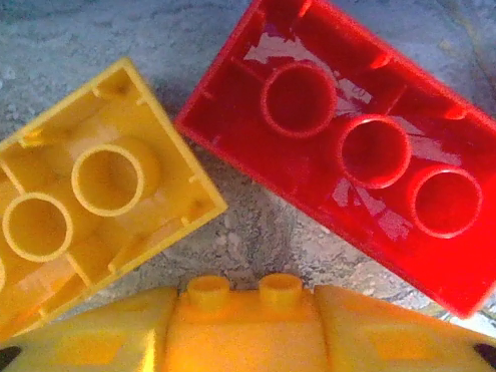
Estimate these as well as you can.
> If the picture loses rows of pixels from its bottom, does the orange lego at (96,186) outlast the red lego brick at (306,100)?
no
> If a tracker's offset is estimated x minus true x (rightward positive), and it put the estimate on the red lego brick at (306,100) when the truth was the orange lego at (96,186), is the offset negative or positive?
positive
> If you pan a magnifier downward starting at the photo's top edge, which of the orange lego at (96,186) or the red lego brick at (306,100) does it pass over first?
the red lego brick
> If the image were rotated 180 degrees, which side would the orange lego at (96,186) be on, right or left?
right
